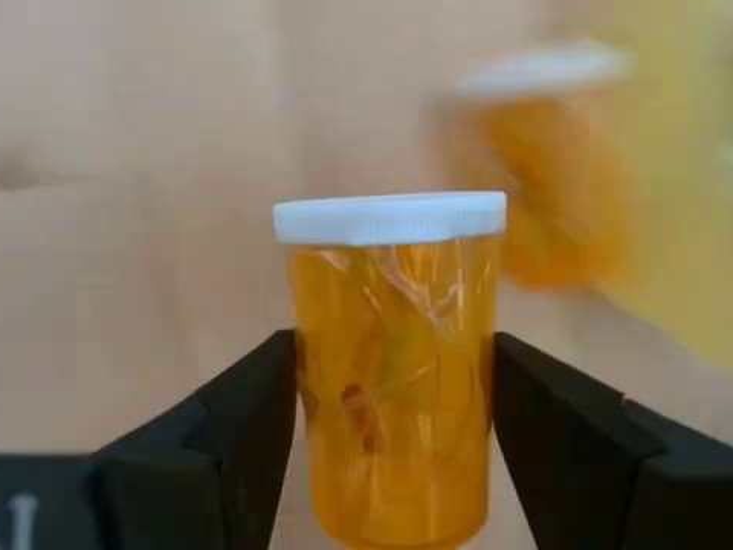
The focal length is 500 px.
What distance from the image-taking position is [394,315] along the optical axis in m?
0.09

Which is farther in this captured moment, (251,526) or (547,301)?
(547,301)

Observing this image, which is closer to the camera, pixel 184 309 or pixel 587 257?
pixel 184 309

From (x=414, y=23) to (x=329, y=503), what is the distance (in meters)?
0.15

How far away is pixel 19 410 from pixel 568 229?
200mm

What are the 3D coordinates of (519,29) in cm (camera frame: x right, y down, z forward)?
(5.3, -8.4, 17.2)

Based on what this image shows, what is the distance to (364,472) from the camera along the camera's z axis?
0.309ft

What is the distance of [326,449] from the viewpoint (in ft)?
0.32

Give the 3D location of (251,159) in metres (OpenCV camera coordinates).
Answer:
(-0.037, -0.037, 0.158)

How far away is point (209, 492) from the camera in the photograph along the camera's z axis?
6.0cm

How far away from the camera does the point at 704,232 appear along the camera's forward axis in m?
0.20

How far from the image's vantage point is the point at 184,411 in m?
0.07

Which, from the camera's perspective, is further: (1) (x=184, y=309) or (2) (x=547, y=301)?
(2) (x=547, y=301)

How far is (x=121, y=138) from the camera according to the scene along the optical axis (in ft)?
0.49

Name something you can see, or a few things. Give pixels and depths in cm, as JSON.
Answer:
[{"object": "orange medicine bottle", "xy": [391, 382], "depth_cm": 9.0}, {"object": "white cap", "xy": [391, 219], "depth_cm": 8.6}]

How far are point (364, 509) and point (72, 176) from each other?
0.422 ft

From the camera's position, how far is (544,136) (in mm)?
179

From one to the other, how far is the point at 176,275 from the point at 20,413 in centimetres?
6.7
